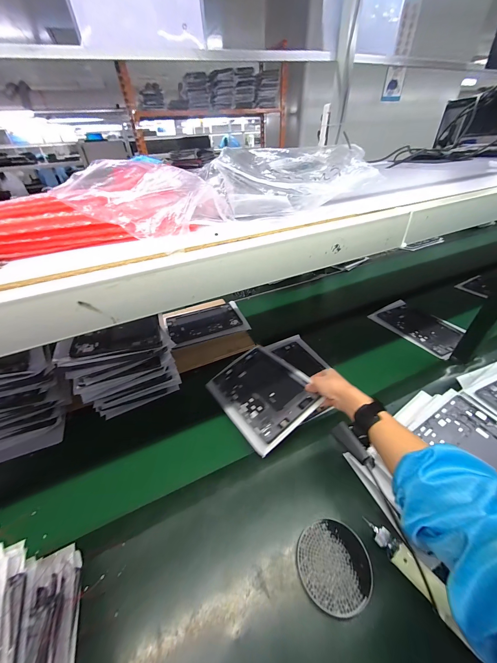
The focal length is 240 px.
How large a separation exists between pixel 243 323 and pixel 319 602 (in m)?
0.679

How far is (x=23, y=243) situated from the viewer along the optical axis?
0.270m

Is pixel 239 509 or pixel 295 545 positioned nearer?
pixel 295 545

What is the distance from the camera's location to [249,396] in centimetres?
59.5

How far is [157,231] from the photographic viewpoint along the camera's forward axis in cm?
30.0

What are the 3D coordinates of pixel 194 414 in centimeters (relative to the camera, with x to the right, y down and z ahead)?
(-16.7, 25.3, 73.9)

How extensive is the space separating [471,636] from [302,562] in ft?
0.775

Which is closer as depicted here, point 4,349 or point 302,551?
point 4,349

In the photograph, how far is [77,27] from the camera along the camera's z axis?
570 mm

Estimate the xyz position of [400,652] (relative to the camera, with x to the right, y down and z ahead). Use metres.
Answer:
(0.201, 0.424, 0.320)

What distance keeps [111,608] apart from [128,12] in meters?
1.249

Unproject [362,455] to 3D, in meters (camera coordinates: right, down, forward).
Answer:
(0.186, 0.202, 0.394)

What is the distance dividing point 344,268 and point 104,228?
3.748 feet

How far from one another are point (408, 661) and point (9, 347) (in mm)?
600

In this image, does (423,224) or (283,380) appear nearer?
(423,224)

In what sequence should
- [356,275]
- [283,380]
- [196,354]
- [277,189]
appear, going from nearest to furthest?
[277,189] → [283,380] → [196,354] → [356,275]

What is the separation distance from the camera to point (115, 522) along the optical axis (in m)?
0.445

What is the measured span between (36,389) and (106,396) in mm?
144

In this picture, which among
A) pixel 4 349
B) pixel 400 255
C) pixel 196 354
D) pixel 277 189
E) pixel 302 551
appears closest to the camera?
pixel 4 349

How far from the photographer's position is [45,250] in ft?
0.895

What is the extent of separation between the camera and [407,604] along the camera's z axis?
343mm

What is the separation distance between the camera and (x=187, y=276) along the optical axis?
250 mm

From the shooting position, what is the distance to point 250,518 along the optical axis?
0.459 meters
